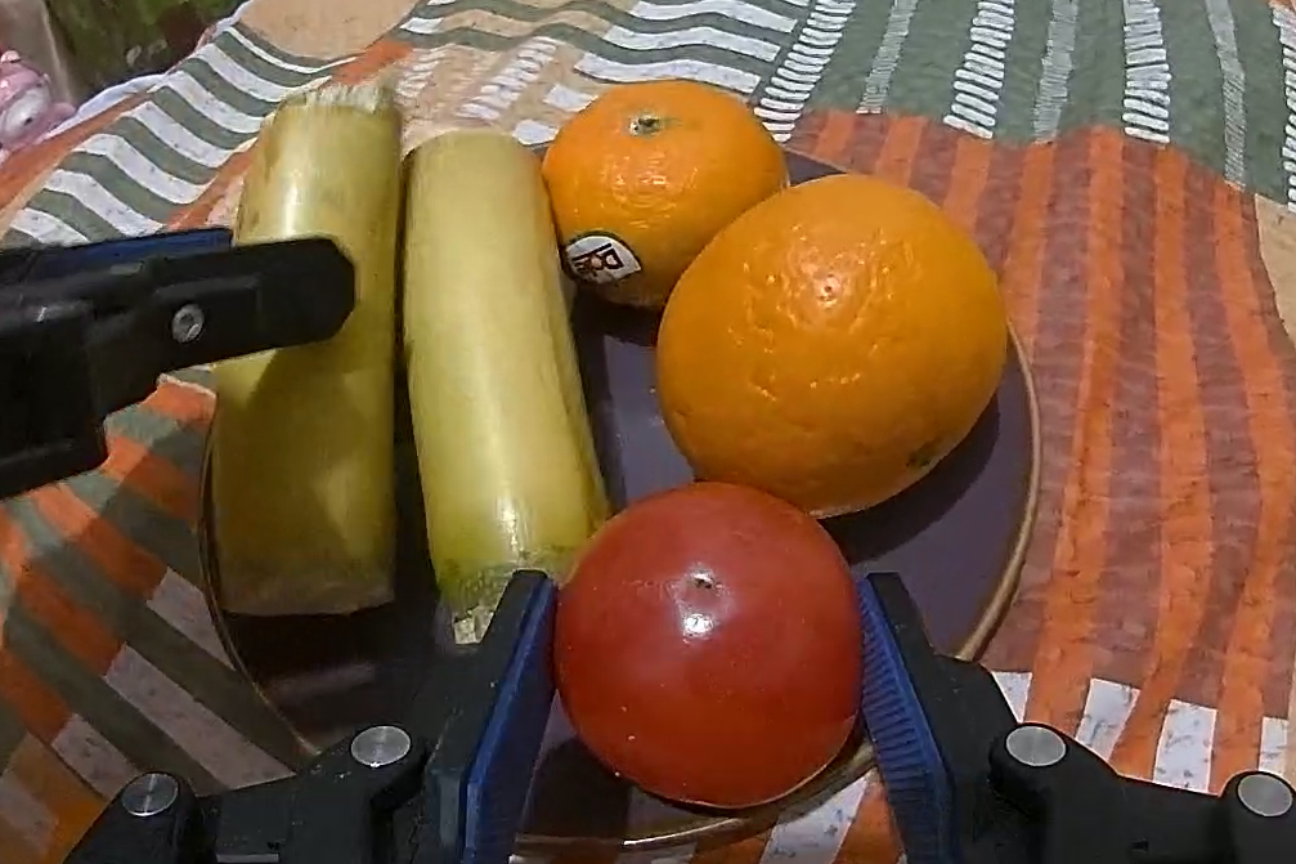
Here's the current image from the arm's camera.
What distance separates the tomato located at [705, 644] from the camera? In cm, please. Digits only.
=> 9.6
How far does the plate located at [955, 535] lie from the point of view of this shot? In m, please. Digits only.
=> 0.150
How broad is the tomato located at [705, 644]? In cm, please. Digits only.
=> 4.1
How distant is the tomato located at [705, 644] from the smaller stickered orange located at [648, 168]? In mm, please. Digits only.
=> 114
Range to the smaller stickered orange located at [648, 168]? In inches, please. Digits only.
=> 6.8
